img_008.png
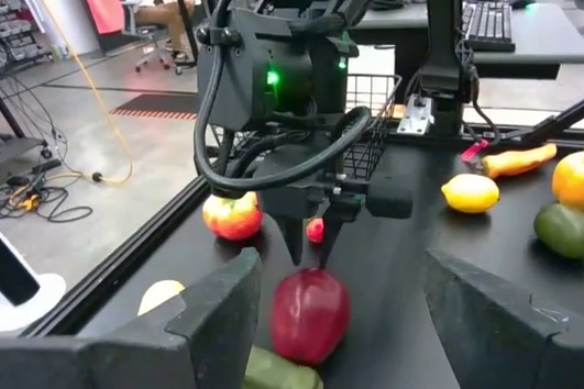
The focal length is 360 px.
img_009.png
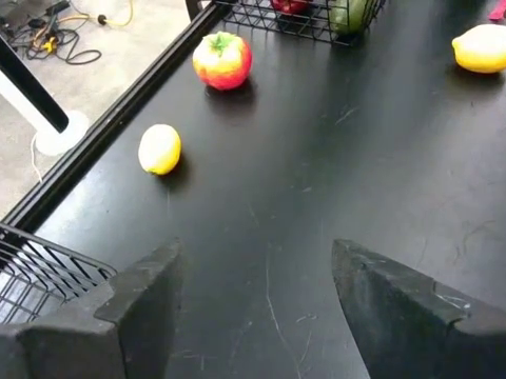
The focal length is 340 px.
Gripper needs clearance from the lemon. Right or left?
Left.
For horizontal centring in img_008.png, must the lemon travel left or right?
Left.
